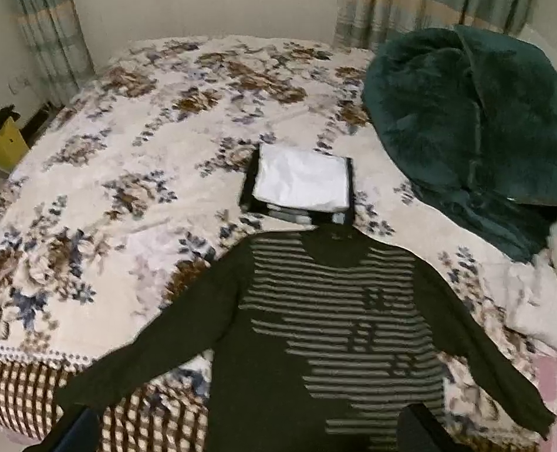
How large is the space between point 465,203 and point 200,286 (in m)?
0.680

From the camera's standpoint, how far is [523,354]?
2.085ft

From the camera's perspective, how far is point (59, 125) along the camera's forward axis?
1036 mm

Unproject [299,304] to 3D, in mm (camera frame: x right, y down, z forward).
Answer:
(39, 145, 667)

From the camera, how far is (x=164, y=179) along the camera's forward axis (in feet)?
2.808

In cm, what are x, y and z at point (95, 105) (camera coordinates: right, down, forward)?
(-60.4, -44.2, 109.8)

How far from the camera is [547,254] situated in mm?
786

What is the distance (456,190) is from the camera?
87.7 centimetres

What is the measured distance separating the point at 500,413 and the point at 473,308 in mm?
233

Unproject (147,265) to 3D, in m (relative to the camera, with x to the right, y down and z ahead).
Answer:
(-0.263, 0.074, 0.699)

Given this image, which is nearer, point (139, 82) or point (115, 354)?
point (115, 354)

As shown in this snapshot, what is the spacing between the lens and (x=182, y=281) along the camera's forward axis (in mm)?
681

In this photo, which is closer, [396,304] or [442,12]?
[396,304]

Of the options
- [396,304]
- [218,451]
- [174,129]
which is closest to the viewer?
[218,451]

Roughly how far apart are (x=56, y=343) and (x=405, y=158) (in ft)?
3.022

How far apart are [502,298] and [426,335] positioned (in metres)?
0.248

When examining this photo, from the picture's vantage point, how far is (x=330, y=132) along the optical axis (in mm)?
1014

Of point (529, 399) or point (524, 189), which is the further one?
point (524, 189)

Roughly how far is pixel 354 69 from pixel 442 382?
1.130m

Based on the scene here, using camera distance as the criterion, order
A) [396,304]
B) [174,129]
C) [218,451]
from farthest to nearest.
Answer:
[174,129] > [396,304] > [218,451]

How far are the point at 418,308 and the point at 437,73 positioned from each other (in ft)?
2.150

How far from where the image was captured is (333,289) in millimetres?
694

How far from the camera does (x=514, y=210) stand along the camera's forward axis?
0.840 metres
